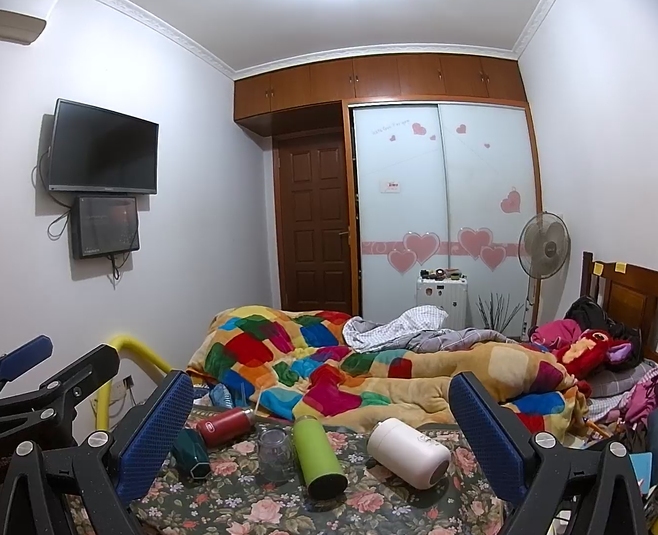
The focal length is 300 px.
Question: camera to pixel (501, 85) distance pls
(Unit: feet) Use a full sentence.
Answer: From where the picture was taken, pixel (501, 85) is about 6 feet away.

Question: camera to pixel (433, 242) distance pls
(Unit: feet) Use a full sentence.
Answer: From where the picture was taken, pixel (433, 242) is about 7 feet away.

Question: camera to pixel (385, 239) distance pls
(Unit: feet) Use a full sentence.
Answer: From where the picture was taken, pixel (385, 239) is about 8 feet away.

Question: camera to pixel (388, 303) distance pls
(Unit: feet) Use a full sentence.
Answer: From where the picture was taken, pixel (388, 303) is about 8 feet away.

